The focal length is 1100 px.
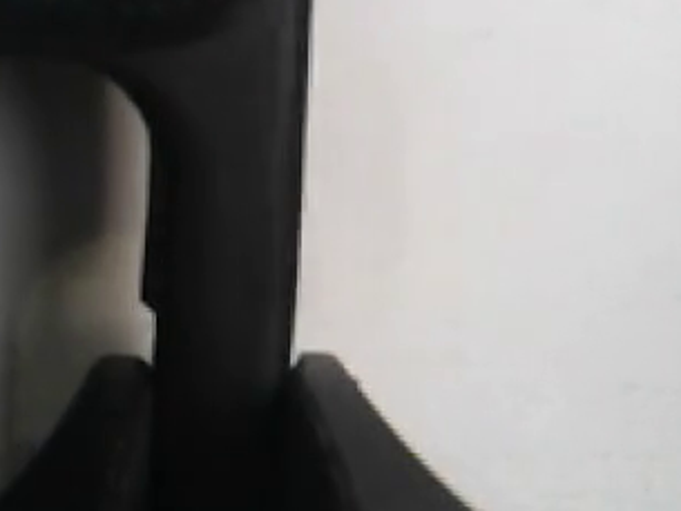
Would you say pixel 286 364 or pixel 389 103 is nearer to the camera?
pixel 286 364

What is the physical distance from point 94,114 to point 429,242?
47mm

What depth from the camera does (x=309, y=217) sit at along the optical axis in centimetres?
14.1

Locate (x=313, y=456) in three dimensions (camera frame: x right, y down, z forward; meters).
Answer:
(-0.002, 0.017, 0.096)

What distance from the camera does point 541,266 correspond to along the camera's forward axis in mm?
151

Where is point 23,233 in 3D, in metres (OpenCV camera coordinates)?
(-0.039, -0.003, 0.131)

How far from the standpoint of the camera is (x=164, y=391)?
0.109 m

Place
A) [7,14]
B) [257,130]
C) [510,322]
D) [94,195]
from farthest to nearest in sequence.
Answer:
[510,322], [94,195], [257,130], [7,14]

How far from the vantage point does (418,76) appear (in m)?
0.140

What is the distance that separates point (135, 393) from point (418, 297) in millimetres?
53

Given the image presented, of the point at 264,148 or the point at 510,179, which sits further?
the point at 510,179

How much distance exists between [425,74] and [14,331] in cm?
6.1

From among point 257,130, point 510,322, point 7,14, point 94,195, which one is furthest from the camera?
point 510,322

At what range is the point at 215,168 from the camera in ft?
0.341

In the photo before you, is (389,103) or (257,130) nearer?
(257,130)

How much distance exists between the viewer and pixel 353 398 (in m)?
0.108

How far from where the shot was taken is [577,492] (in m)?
0.162

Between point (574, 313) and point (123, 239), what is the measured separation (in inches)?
2.44

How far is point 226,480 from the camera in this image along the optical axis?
112 millimetres

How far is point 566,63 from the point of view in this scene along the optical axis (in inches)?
5.68

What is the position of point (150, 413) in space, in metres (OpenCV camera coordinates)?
(-0.018, 0.015, 0.105)

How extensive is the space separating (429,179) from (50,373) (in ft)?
0.179

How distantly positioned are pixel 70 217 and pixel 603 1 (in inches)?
2.86
